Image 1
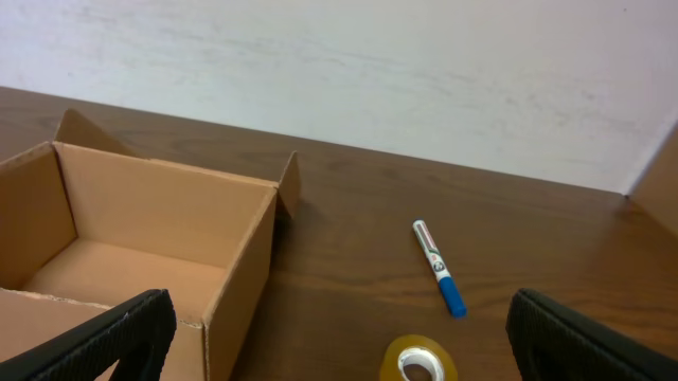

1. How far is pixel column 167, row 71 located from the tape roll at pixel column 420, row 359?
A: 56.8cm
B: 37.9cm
A: 56.8cm
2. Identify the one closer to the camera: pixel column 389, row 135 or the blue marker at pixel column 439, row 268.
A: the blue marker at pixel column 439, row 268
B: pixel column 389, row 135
A: the blue marker at pixel column 439, row 268
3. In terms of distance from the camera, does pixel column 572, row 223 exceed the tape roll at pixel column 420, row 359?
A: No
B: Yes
B: Yes
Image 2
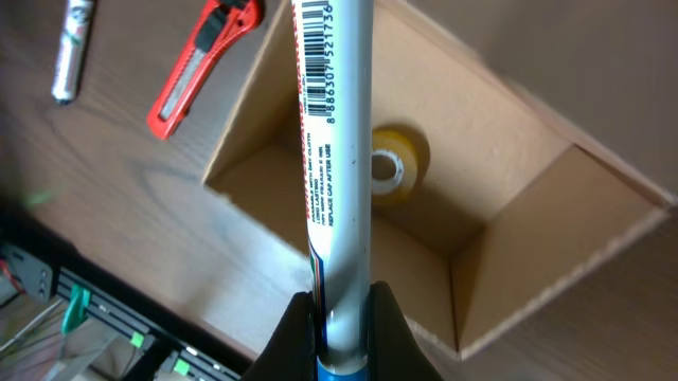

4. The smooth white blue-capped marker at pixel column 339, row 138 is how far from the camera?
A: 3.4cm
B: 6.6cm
B: 6.6cm
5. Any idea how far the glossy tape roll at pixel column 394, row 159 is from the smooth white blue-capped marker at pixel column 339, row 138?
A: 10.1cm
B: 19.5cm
B: 19.5cm
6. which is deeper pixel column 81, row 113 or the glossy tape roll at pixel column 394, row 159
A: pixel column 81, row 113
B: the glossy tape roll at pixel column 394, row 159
A: pixel column 81, row 113
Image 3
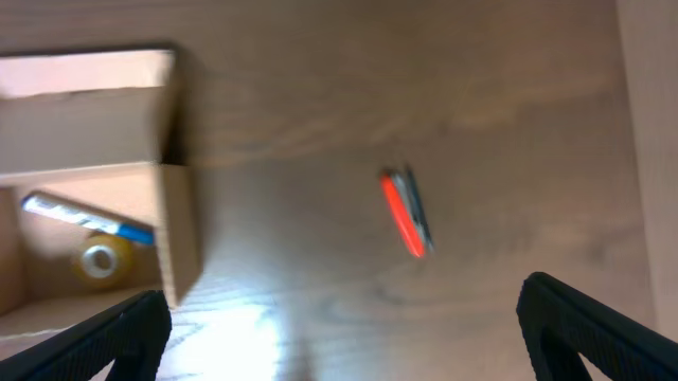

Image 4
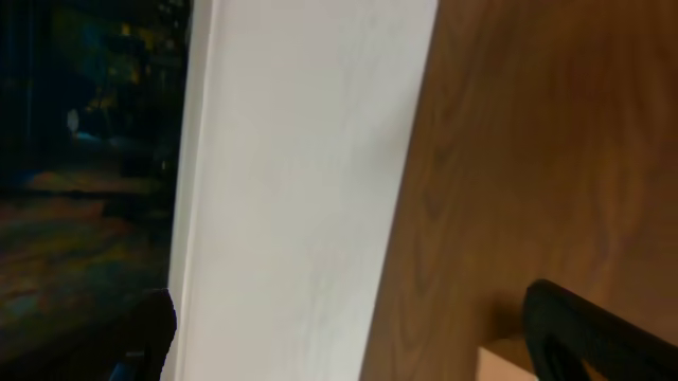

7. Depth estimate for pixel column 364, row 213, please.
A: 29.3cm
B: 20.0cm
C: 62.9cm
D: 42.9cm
C: 62.9cm
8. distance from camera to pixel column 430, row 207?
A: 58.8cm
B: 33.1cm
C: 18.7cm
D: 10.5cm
A: 58.8cm
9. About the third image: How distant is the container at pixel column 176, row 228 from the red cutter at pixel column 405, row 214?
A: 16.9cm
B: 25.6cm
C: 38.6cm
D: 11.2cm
B: 25.6cm
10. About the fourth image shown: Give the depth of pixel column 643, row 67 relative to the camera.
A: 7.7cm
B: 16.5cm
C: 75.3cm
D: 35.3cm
D: 35.3cm
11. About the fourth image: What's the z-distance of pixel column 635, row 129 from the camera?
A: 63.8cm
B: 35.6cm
B: 35.6cm
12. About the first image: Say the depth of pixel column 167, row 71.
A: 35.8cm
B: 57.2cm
B: 57.2cm
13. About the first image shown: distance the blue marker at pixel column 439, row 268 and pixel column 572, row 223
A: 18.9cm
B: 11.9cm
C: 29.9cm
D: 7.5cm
C: 29.9cm
